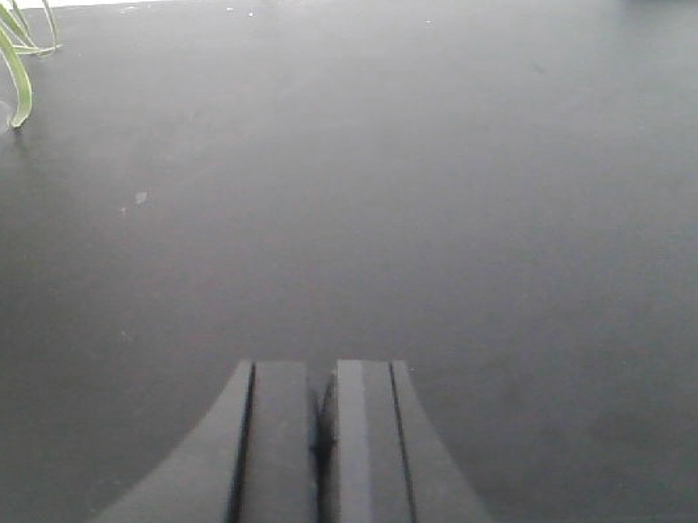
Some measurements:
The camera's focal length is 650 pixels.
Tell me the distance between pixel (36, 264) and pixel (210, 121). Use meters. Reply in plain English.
Best guess: 0.203 m.
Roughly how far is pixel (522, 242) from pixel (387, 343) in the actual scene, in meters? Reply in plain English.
They're about 0.113 m apart.
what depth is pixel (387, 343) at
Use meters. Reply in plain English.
0.312 m or so.
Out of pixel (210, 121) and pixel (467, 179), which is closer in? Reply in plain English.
Looks like pixel (467, 179).
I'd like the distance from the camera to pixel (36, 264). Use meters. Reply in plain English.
Its depth is about 0.374 m.
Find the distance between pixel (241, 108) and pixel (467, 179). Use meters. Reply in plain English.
My estimate is 0.217 m.
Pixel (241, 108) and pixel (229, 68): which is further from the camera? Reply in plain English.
Pixel (229, 68) is further away.
